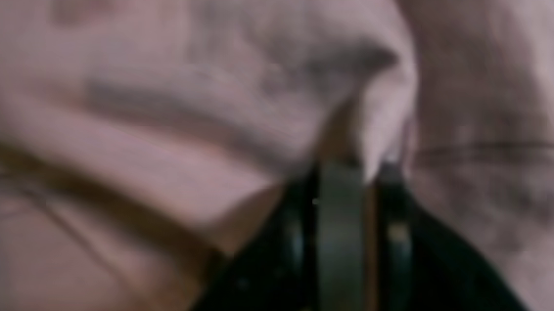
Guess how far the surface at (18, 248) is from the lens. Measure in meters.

0.174 metres

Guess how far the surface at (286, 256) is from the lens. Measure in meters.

0.088 metres

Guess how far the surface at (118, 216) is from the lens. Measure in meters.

0.158 metres

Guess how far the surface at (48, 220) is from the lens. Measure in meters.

0.170 metres

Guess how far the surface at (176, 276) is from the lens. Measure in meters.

0.154 metres

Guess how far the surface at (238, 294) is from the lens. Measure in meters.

0.081 metres

